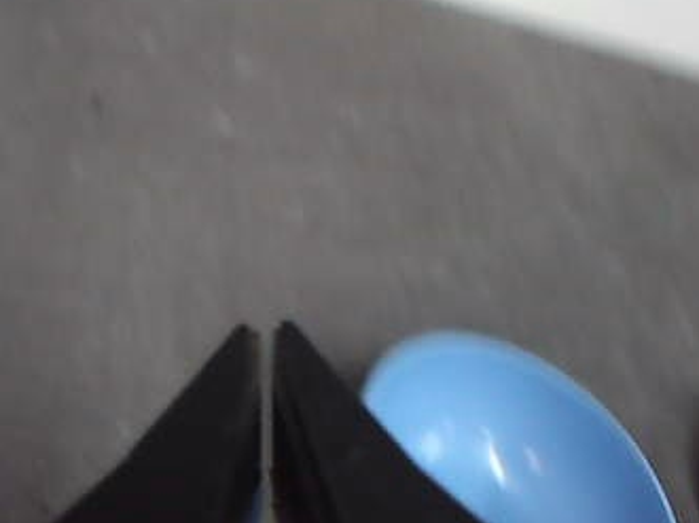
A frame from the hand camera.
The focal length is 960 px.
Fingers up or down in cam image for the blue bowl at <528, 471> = Down.
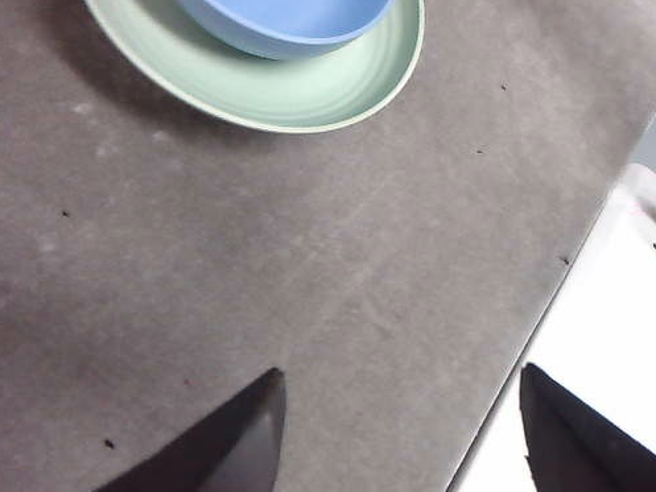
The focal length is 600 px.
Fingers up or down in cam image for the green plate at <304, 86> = Up.
